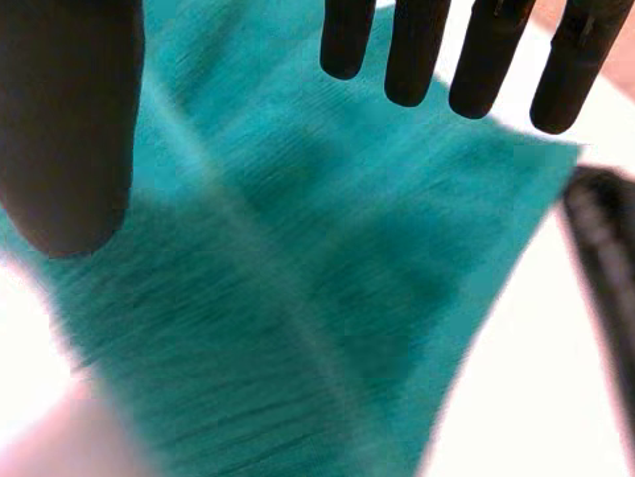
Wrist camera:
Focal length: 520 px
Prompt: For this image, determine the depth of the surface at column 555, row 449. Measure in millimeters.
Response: Roughly 206 mm.

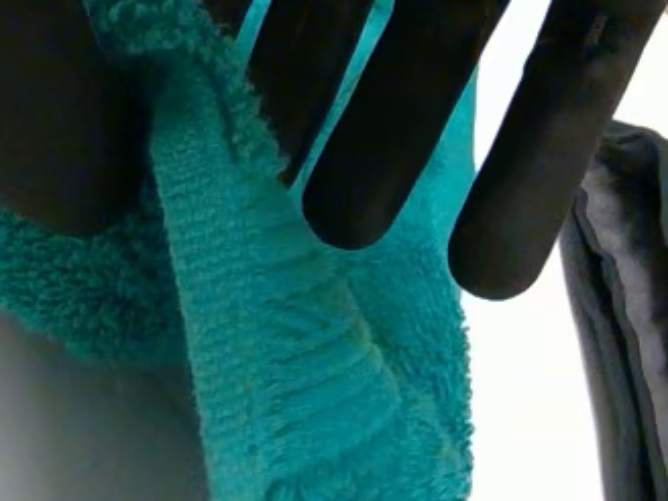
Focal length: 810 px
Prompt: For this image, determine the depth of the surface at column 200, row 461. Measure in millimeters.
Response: Roughly 160 mm.

